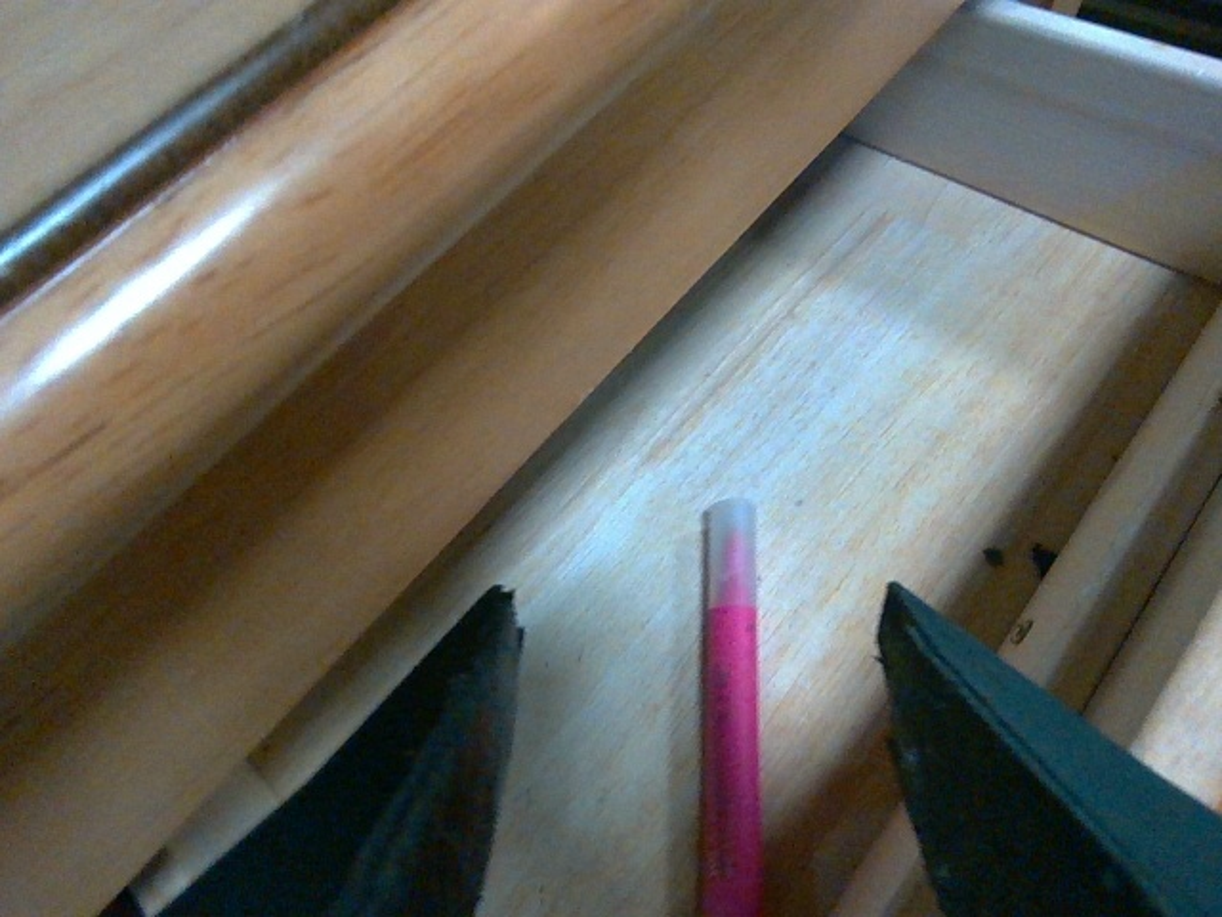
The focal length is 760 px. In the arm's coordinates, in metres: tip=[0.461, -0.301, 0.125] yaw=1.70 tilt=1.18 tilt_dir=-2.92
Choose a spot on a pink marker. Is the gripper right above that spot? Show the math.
Pink marker: pixel (730, 726)
Spot straight below the gripper: (745, 824)
Gap right in the image: about -0.002 m
Gap up in the image: about 0.025 m
Image right, in the arm's axes = (cos(yaw), sin(yaw)) = (cos(1.70), sin(1.70)) = (-0.129, 0.992)
Image up, in the arm's axes = (-sin(yaw), cos(yaw)) = (-0.992, -0.129)
Move = gap right * image right + gap up * image up = -0.002 * (-0.129, 0.992) + 0.025 * (-0.992, -0.129) = (-0.025, -0.005) m
Goal = tip + move = (0.461, -0.301) + (-0.025, -0.005) = (0.436, -0.306) m
Length of the move = sqrt((-0.025)^2 + (-0.005)^2) = 0.025 m
Lined up (within 0.02 m)? 0.025 >= 0.02, so no
